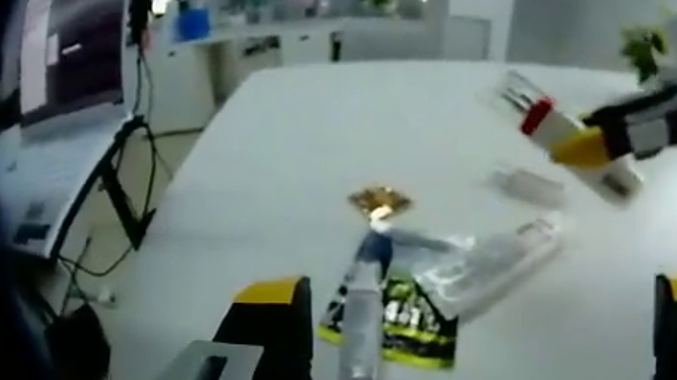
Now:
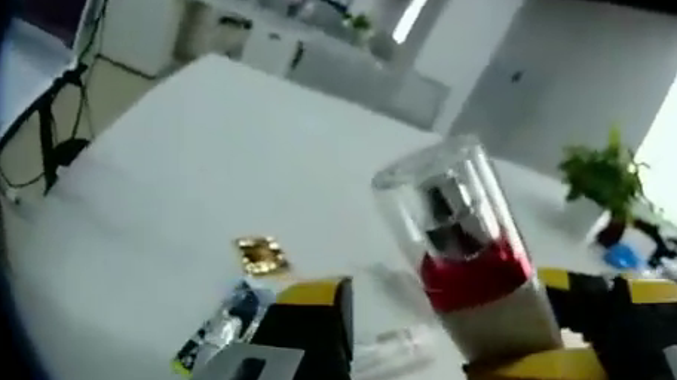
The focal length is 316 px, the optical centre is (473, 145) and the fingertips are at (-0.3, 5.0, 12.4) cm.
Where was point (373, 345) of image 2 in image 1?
[514, 238]
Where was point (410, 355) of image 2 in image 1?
[553, 241]
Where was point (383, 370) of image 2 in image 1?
[531, 260]
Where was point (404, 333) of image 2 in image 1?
[540, 222]
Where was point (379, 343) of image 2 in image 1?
[520, 235]
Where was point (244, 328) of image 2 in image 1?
[385, 268]
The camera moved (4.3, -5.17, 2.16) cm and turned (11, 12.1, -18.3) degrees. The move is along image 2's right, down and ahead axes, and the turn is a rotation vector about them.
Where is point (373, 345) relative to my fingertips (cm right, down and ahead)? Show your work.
In image 1: (514, 238)
Lens distortion: too large to triangulate
Depth: about 25.9 cm
Right of the camera: about -10.0 cm
Down from the camera: about 20.0 cm
Offset = (right, down, depth) - fingertips = (-10.0, 20.0, 25.9) - (-0.3, 5.0, 12.4) = (-9.7, 15.0, 13.5) cm
Would closing now pinch that exact spot? no
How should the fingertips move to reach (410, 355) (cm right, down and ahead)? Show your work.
In image 1: (553, 241)
Lens distortion: too large to triangulate
Depth: about 29.2 cm
Right of the camera: about -7.0 cm
Down from the camera: about 23.5 cm
Offset = (right, down, depth) - fingertips = (-7.0, 23.5, 29.2) - (-0.3, 5.0, 12.4) = (-6.7, 18.5, 16.8) cm
Would closing now pinch that exact spot? no
